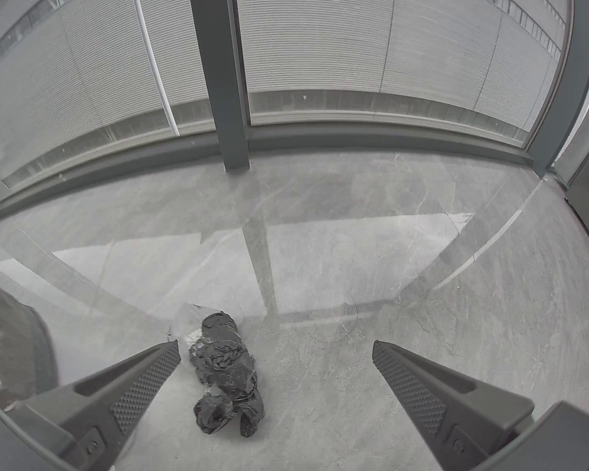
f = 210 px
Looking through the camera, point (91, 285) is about 0.298 metres away.
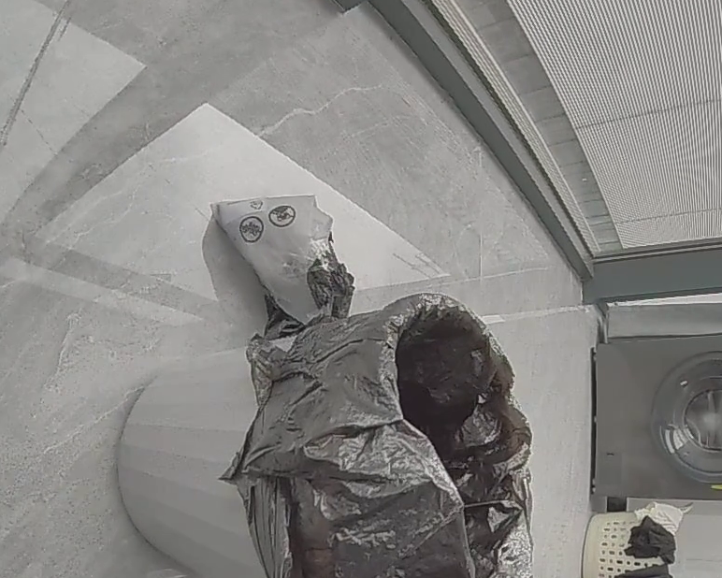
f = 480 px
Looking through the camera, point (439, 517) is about 0.175 metres away.
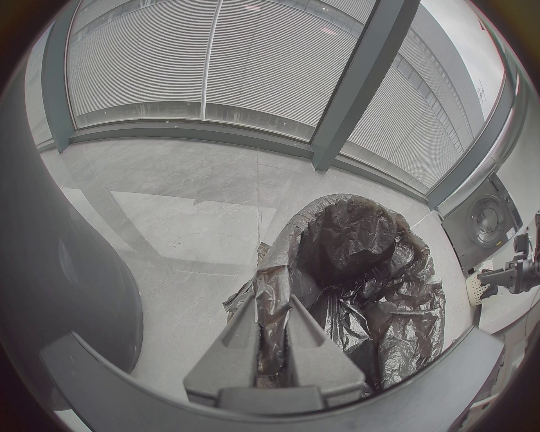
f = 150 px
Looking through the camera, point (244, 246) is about 0.339 metres away.
